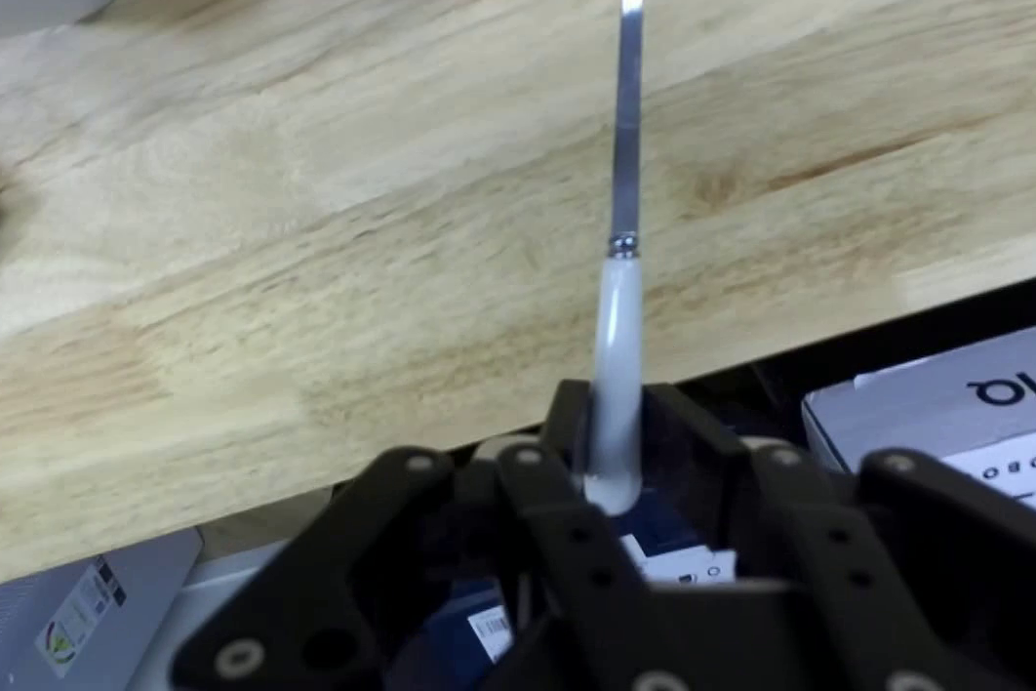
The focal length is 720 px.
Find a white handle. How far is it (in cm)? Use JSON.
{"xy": [614, 472], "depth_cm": 12.4}
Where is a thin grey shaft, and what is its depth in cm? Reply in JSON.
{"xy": [626, 235], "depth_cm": 16.6}
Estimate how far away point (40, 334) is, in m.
0.31
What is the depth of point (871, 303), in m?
0.29
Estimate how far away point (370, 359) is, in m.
0.31
